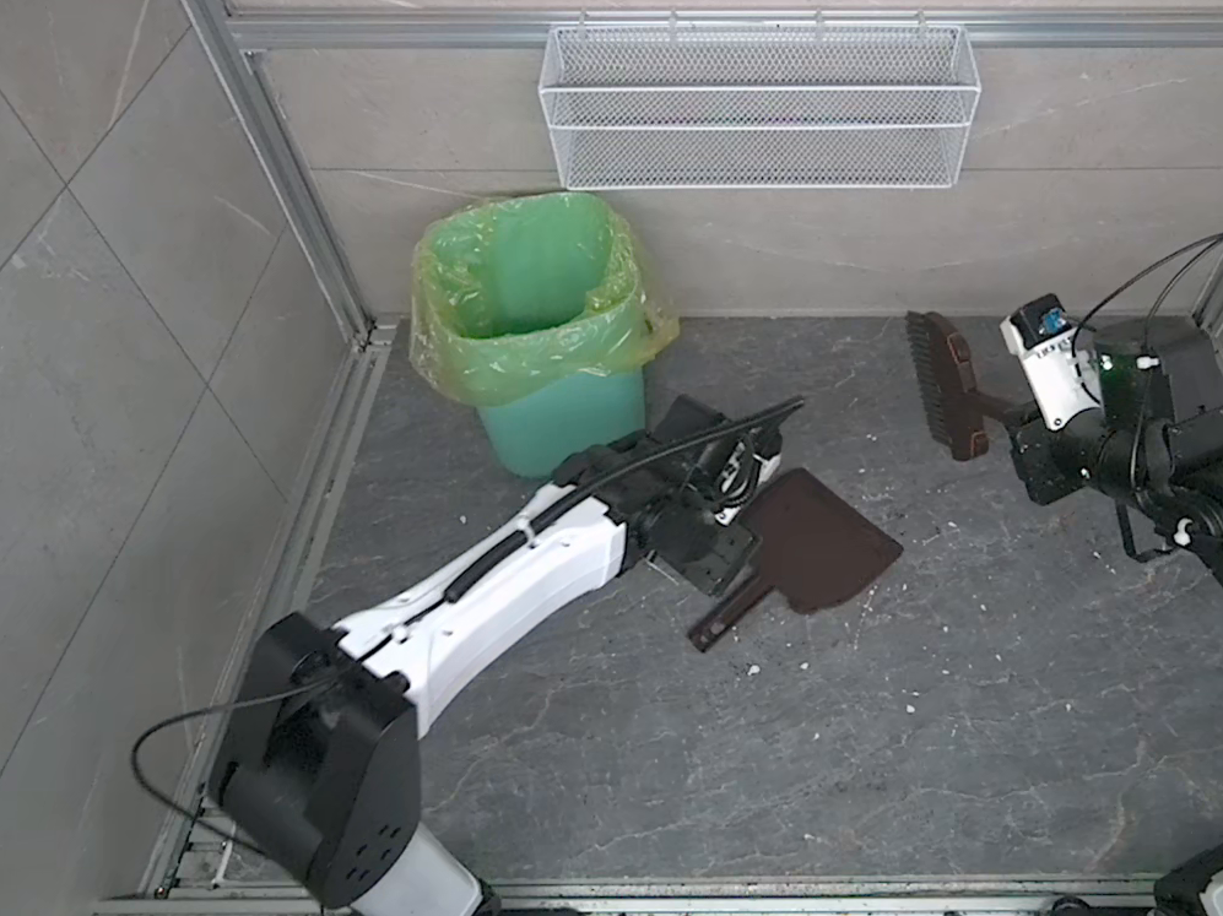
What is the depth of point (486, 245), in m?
0.973
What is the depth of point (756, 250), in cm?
118.7
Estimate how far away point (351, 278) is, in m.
1.202
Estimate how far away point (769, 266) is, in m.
1.217
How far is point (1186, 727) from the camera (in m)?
0.881
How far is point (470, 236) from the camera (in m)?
0.967
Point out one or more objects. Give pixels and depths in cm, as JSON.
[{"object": "white wire mesh basket", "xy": [618, 122], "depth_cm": 95.5}]
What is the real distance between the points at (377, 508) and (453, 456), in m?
0.104
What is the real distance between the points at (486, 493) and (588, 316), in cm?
30.0
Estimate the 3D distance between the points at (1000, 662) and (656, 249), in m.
0.667
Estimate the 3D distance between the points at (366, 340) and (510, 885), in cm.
75.5
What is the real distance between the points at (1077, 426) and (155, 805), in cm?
59.5
